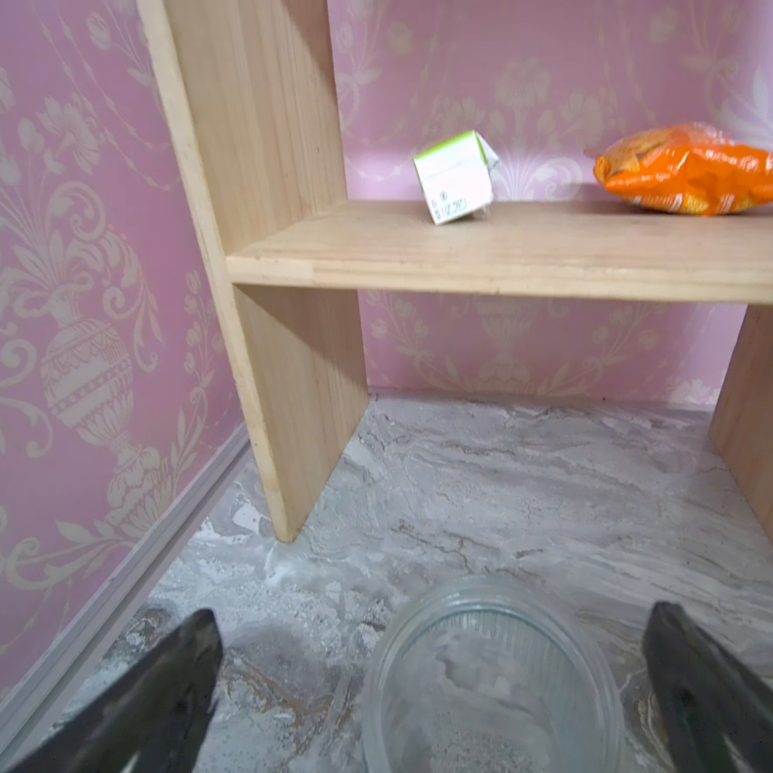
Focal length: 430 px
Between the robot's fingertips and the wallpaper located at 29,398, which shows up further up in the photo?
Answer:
the wallpaper located at 29,398
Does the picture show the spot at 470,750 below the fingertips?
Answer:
yes
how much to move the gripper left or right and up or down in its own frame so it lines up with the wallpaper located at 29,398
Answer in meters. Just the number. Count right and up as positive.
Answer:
[-0.288, -0.062]
